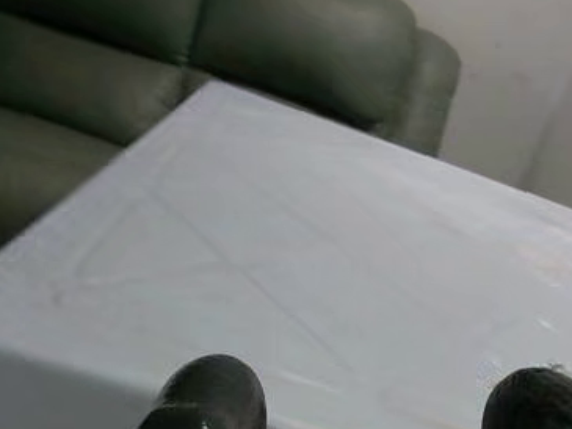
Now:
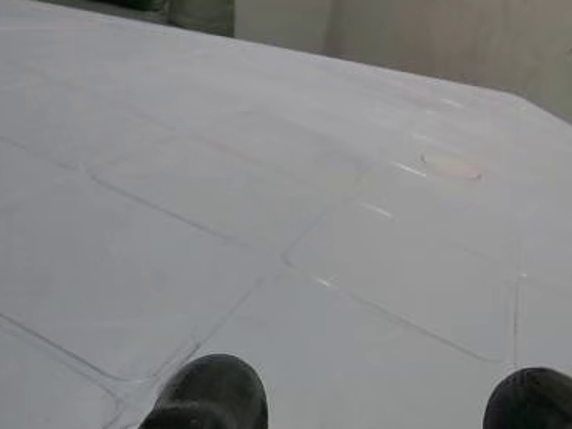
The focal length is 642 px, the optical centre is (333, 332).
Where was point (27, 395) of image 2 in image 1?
[186, 249]
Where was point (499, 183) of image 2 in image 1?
[569, 276]
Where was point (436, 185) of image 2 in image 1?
[509, 261]
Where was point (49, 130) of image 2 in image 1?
[250, 167]
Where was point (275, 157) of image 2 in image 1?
[392, 215]
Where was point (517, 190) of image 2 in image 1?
out of view
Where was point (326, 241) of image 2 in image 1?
[392, 257]
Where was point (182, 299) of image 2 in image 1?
[282, 248]
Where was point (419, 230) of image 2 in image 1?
[468, 273]
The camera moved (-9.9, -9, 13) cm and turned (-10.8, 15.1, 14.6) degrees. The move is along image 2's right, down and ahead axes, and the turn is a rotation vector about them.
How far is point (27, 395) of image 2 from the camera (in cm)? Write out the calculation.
In image 1: (186, 249)
Lens distortion: small
Corrected for the turn = (186, 249) rotated by (10.8, -15.1, -14.6) degrees = (-54, 176)
Disparity in y = 176 - 395 = -219 px
Pixels from centre = 176 - 332 = -156 px
Depth = (focal length × move down - pixels from centre × move ahead) / disparity = (642 × (-9) - (-156) × 13) / (-219) = (-5778 - (-2028)) / (-219) = -3750 / (-219) = 17.1 cm
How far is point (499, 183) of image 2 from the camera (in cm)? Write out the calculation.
In image 1: (569, 276)
Lens distortion: small
Corrected for the turn = (569, 276) rotated by (10.8, -15.1, -14.6) degrees = (361, 121)
Disparity in x = 361 - 499 = -138 px
Pixels from centre = 361 - 333 = 28 px
Depth = (focal length × move right - pixels from centre × move ahead) / disparity = (642 × (-9.9) - 28 × 13) / (-138) = (-6355.8 - 364) / (-138) = -6719.8 / (-138) = 48.7 cm
